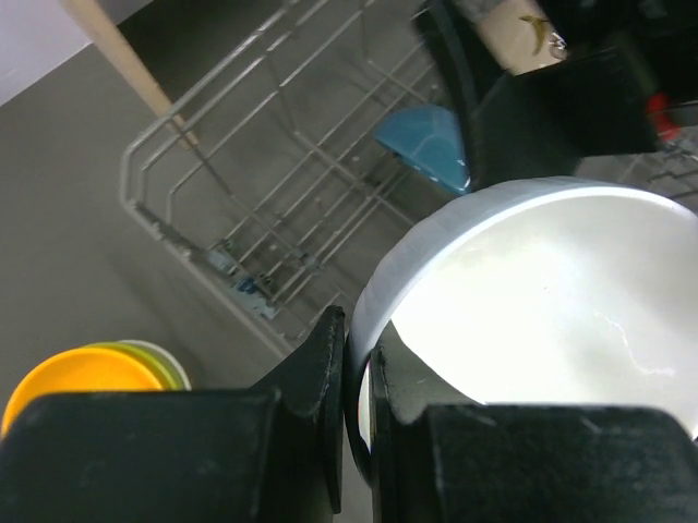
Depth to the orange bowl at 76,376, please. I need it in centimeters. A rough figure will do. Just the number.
31
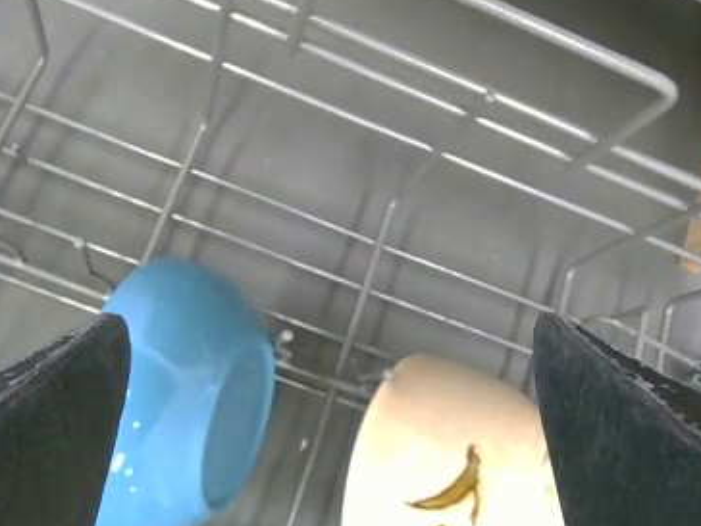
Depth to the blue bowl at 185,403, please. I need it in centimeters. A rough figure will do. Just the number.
26
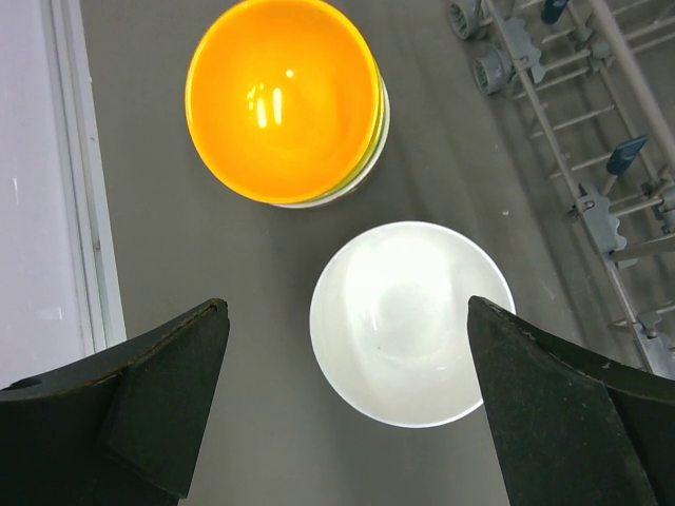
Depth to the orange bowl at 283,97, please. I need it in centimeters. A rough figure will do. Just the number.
25
